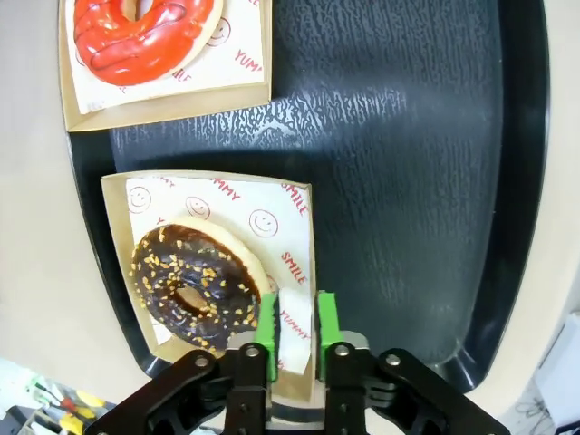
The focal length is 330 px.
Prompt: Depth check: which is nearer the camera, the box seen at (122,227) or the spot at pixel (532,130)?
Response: That would be the spot at pixel (532,130).

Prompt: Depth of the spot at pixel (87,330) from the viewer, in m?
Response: 0.286 meters, roughly.

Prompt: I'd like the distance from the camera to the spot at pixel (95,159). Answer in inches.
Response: About 7.5 inches.

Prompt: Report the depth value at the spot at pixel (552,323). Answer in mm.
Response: 214 millimeters from the camera.

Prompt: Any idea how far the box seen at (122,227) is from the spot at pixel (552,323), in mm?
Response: Best guess: 347 millimeters.

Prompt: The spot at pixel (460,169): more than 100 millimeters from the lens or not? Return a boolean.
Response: true

